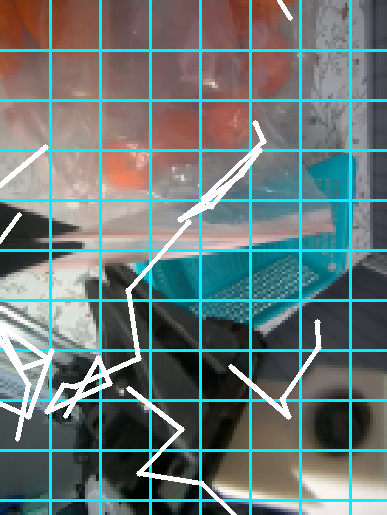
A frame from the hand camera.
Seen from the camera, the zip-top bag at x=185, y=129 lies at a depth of 24 centimeters.
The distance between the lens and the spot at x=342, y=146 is 44 centimeters.
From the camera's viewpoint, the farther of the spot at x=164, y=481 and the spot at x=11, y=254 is the spot at x=164, y=481.
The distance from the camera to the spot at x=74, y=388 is 43 centimeters.
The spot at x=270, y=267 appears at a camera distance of 50 centimeters.
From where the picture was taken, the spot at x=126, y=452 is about 12 centimeters away.
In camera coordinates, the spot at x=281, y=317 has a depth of 65 centimeters.
